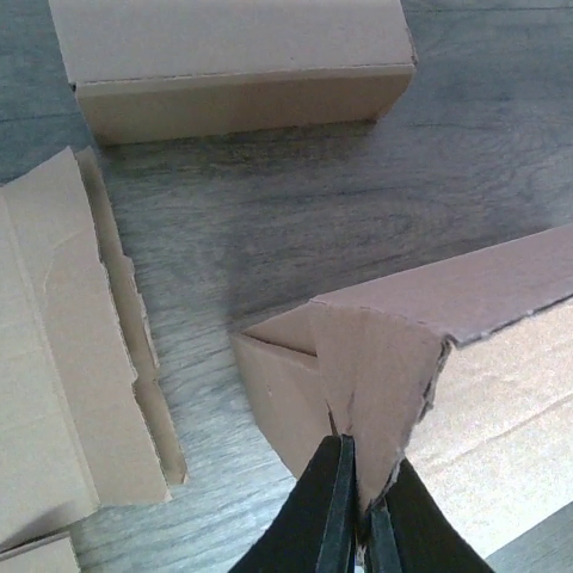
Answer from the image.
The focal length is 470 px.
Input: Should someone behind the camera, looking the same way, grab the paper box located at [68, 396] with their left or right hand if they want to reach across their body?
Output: right
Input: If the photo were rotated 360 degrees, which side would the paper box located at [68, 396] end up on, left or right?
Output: left
